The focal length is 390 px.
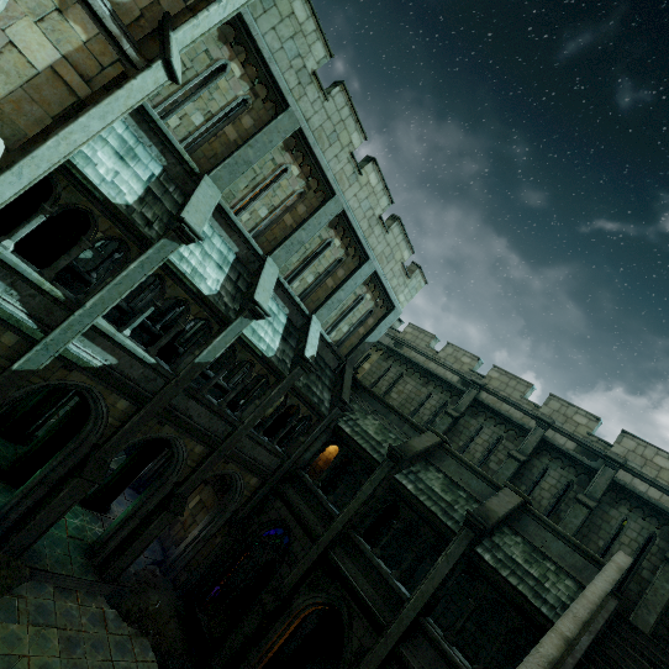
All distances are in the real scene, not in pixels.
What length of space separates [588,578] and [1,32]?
711 inches

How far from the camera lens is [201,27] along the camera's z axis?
8.08m

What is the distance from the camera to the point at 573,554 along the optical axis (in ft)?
38.7

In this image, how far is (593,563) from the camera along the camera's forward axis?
11.4m

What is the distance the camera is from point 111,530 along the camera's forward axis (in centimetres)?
1318

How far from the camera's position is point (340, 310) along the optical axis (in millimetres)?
16767

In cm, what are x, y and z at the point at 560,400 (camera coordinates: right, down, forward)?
(1018, 294, 1744)

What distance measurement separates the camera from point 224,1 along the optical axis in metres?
8.01

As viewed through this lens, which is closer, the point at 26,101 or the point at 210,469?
the point at 26,101

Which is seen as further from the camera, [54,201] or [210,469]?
[210,469]

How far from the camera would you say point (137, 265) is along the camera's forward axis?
394 inches

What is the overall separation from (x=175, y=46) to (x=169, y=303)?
22023mm

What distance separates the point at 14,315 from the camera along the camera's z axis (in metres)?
8.99

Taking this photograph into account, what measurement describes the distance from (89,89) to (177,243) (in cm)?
374

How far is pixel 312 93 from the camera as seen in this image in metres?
12.2

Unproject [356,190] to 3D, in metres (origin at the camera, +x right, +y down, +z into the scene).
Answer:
(0.82, -5.38, 14.62)

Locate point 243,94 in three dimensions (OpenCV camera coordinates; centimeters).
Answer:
(-259, -691, 1133)

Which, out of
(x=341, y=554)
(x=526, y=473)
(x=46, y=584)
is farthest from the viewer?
(x=526, y=473)

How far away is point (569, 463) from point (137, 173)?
18.3 m

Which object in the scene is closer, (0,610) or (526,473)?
(0,610)

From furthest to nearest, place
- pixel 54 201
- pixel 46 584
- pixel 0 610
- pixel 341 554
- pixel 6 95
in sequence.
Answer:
1. pixel 341 554
2. pixel 46 584
3. pixel 0 610
4. pixel 54 201
5. pixel 6 95

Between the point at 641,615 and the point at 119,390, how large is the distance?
676 inches

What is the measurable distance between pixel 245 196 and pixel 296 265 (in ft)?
10.3
